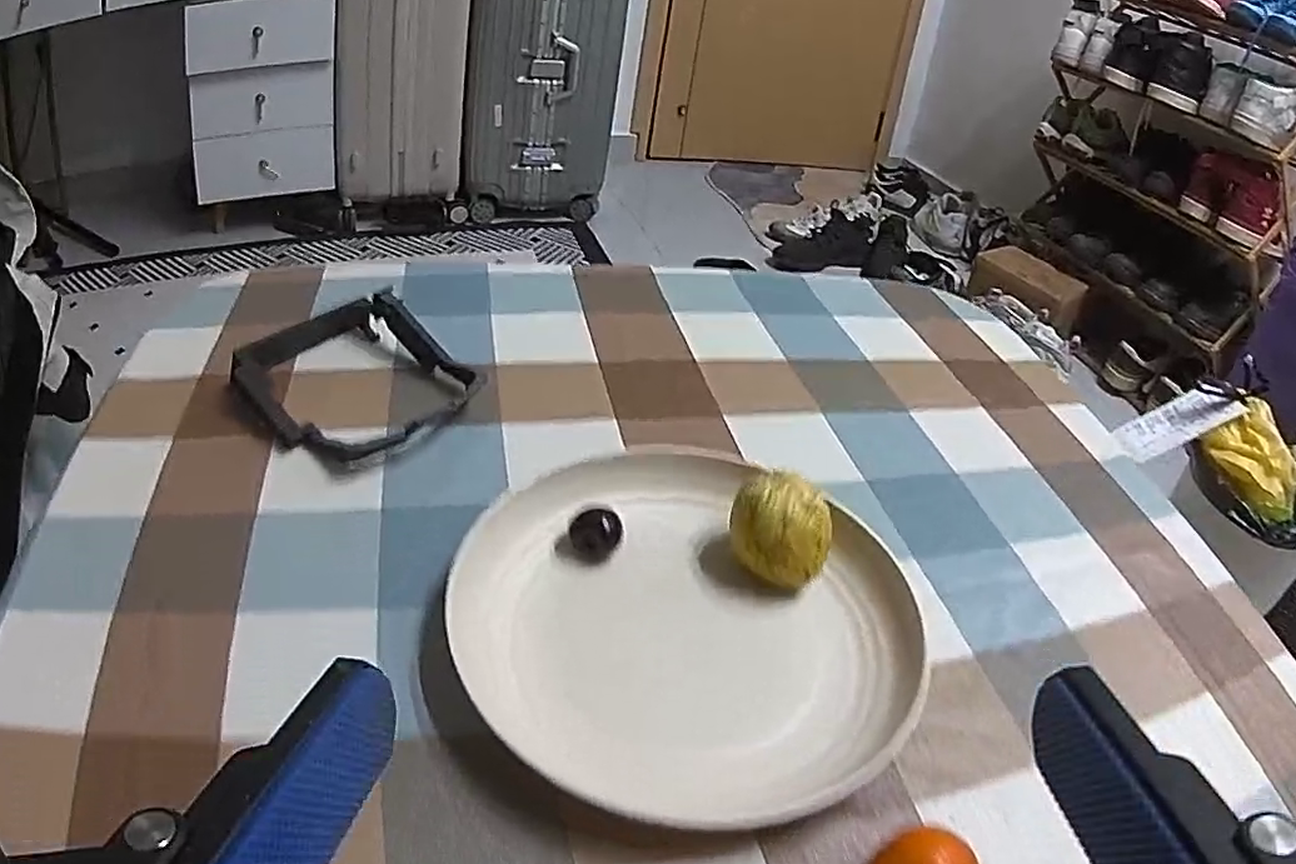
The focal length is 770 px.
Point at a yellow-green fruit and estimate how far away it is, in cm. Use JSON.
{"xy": [781, 527], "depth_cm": 33.3}
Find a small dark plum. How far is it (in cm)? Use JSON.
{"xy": [593, 533], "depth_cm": 33.7}
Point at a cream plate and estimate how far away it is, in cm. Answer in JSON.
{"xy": [609, 724], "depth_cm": 28.0}
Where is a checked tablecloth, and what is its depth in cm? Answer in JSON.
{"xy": [609, 361], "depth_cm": 49.2}
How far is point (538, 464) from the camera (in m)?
0.402
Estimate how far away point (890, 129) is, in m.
2.569
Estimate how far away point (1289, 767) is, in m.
0.295
